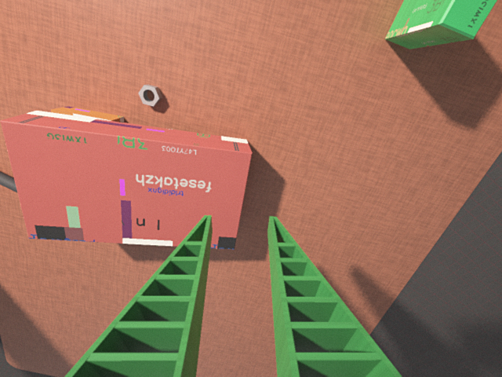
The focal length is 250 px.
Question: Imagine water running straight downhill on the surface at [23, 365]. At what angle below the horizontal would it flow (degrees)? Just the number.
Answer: 1

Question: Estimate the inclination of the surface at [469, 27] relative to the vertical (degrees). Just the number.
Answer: 90

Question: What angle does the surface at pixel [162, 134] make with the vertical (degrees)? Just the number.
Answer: 0

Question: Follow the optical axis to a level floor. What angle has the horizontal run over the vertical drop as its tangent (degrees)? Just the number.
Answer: 25

